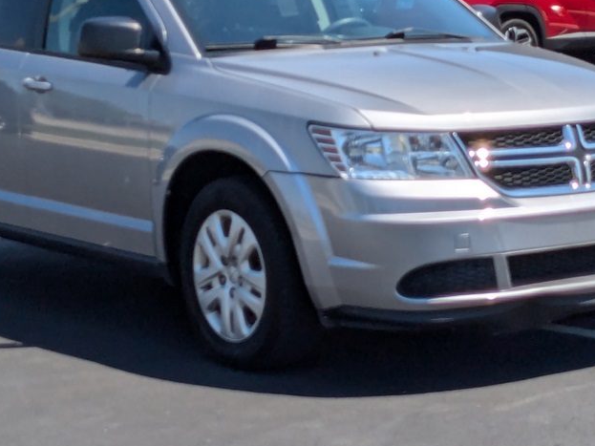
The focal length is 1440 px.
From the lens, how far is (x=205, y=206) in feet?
19.2

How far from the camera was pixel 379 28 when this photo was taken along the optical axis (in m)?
6.67

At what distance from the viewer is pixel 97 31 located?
612 centimetres

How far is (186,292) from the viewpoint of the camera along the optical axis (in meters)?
6.05

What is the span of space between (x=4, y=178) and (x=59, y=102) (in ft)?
2.18

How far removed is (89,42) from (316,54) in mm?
974

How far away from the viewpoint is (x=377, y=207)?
17.2ft

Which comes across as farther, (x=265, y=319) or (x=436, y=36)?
(x=436, y=36)

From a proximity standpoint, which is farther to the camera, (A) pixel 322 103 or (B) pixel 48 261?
(B) pixel 48 261

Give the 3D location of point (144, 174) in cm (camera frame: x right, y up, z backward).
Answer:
(-65, 21, -618)

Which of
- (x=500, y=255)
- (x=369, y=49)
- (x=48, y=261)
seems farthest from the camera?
(x=48, y=261)

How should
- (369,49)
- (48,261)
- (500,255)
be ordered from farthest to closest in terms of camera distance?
(48,261) → (369,49) → (500,255)

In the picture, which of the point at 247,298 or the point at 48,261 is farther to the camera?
the point at 48,261

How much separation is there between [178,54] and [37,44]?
3.83 ft

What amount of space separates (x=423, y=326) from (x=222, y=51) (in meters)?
1.61

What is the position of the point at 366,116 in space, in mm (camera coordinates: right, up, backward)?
(255, 396, -5336)

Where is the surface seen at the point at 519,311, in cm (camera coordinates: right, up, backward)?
(83, -33, -542)

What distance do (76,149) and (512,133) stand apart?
2154 millimetres

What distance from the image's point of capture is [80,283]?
7907 mm

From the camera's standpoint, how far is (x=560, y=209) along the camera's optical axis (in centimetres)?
537

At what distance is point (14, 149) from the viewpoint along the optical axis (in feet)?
23.0

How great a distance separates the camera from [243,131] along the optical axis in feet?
18.6

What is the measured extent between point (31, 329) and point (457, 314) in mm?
2356
